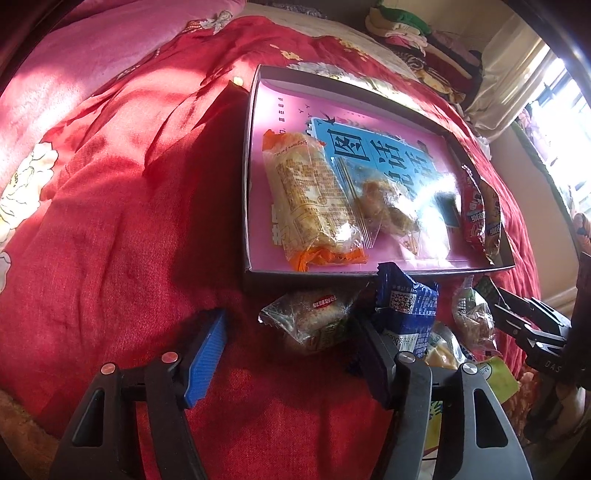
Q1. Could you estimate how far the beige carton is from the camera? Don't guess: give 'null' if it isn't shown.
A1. null

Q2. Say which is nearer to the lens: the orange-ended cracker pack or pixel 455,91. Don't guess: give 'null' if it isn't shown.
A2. The orange-ended cracker pack

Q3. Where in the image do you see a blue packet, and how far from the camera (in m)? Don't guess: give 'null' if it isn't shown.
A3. 406,314, 0.096 metres

